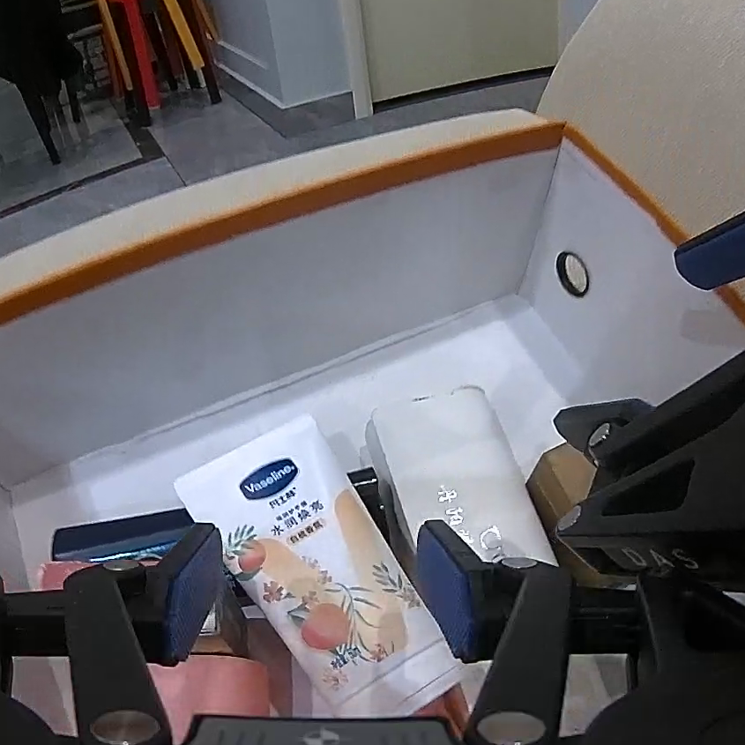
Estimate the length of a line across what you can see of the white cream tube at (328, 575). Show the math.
True size: about 4.7 cm
Edges: (265, 614), (384, 542)
Apparent size = sqrt((384 - 265)^2 + (614 - 542)^2) = 139 px
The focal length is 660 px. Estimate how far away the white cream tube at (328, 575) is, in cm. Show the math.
Distance from the camera = focal length * true size / apparent size = 660 * 4.7 / 139 = 22.3 cm
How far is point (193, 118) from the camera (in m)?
1.99
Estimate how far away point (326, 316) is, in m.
0.31
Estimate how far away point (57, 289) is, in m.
0.23
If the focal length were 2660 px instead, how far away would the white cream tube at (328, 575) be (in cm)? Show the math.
Distance from the camera = focal length * true size / apparent size = 2660 * 4.7 / 139 = 89.9 cm
